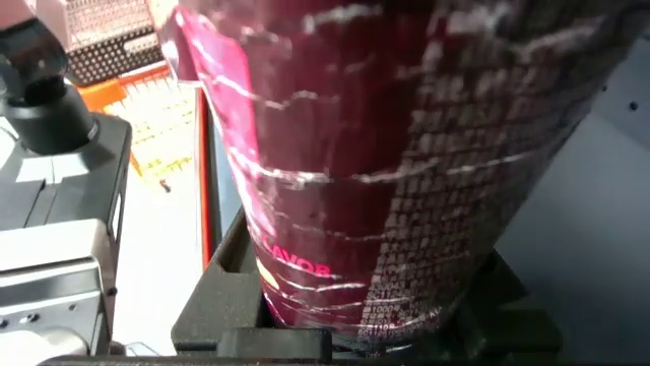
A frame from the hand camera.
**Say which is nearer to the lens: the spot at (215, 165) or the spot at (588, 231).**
The spot at (588, 231).

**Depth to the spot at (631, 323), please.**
16.1 centimetres.

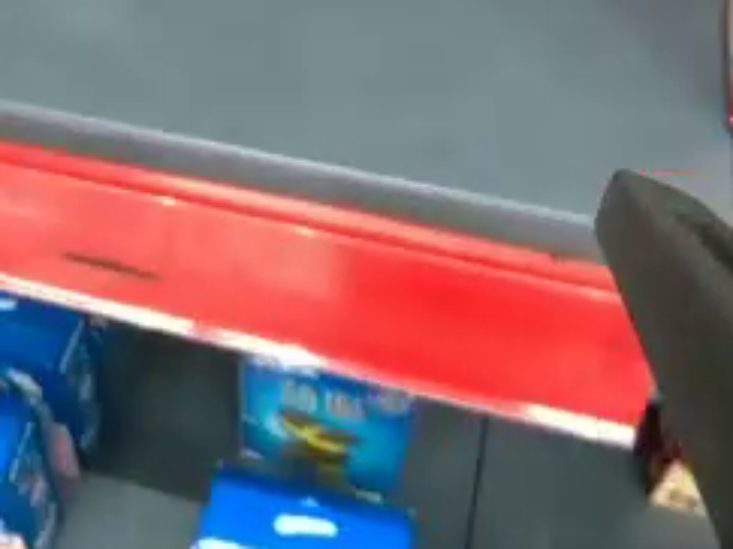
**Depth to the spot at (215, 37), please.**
25.0 centimetres.

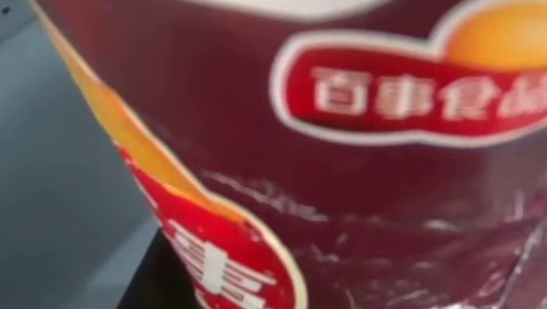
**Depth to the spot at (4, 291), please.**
25.4 centimetres.

